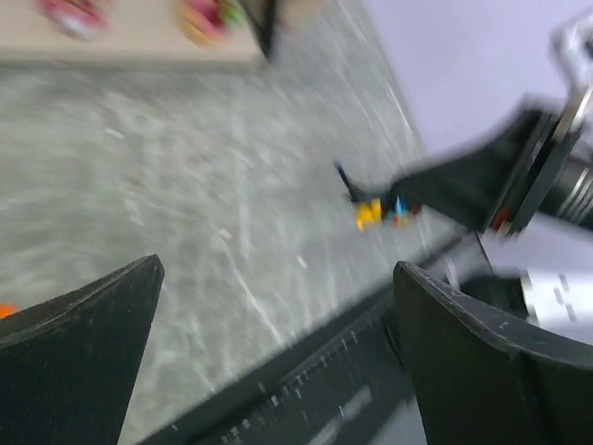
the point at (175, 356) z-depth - 13.8 inches.
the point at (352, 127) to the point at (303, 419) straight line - 16.5 inches.
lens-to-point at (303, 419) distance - 16.5 inches.
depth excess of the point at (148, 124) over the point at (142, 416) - 3.0 inches.
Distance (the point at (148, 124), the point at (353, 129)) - 13.3 inches.
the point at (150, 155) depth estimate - 15.3 inches.
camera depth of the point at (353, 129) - 25.1 inches.
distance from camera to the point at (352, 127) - 25.0 inches.
